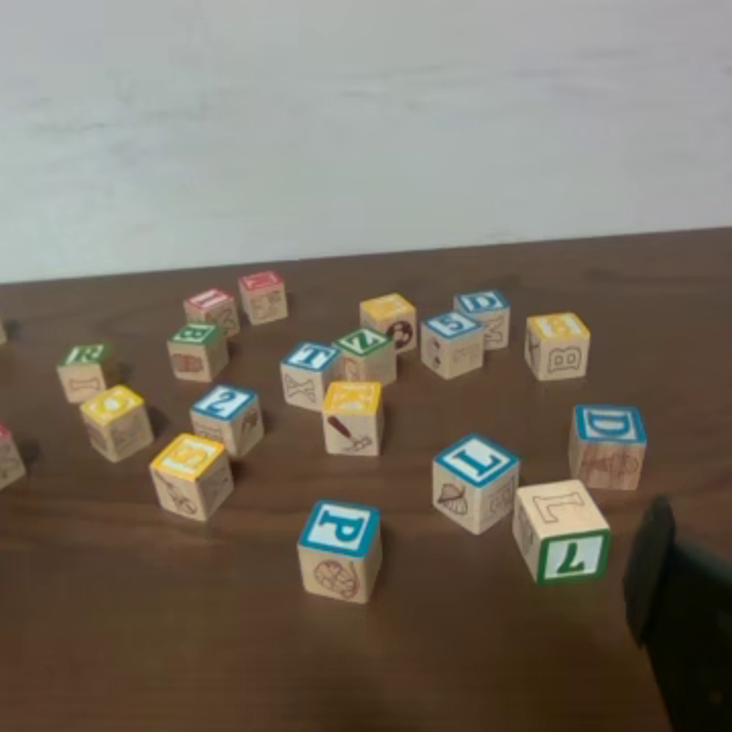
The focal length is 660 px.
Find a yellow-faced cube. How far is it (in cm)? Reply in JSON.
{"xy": [188, 468], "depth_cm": 33.5}
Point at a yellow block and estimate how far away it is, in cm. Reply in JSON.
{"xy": [350, 395], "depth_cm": 36.9}
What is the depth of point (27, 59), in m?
0.552
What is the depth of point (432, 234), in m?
0.606
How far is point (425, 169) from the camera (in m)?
0.577
